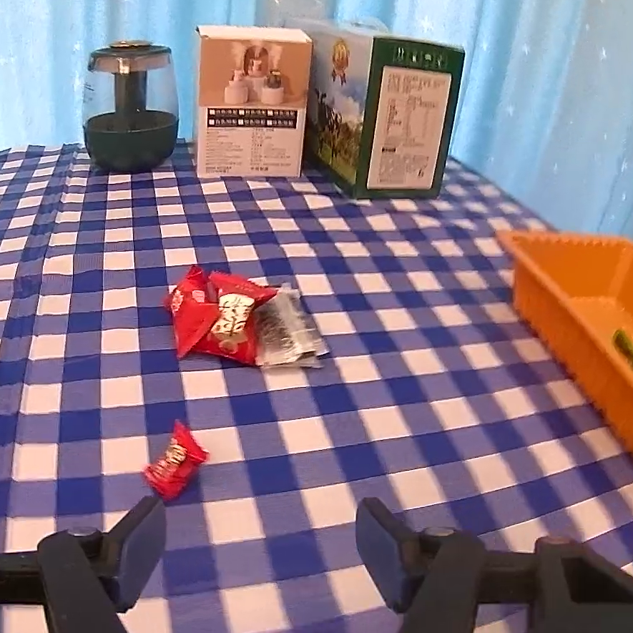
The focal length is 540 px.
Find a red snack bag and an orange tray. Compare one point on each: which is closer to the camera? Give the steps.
Red snack bag: pixel (232, 336), depth ≈ 37.4 cm
Orange tray: pixel (581, 287), depth ≈ 48.9 cm
Compare the depths: 37.4 < 48.9
Closer: red snack bag
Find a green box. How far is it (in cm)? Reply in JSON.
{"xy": [383, 94], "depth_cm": 52.6}
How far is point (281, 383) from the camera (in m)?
0.371
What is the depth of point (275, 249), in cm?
50.2
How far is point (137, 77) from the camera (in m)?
0.587
